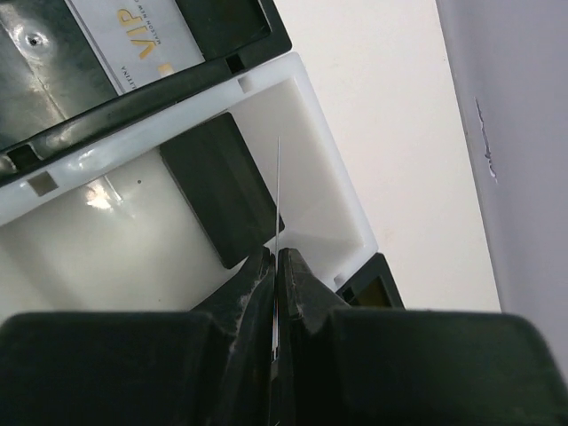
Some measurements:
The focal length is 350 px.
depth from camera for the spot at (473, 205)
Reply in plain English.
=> Looks like 15.9 inches.
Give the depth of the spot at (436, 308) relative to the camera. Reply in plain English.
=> It's about 14.7 inches away.
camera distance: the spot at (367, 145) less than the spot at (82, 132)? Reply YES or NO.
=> NO
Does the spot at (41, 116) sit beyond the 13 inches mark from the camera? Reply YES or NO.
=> NO
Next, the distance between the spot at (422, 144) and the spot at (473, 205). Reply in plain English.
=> The distance is about 4.6 inches.
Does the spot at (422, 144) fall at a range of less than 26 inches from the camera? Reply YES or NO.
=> YES
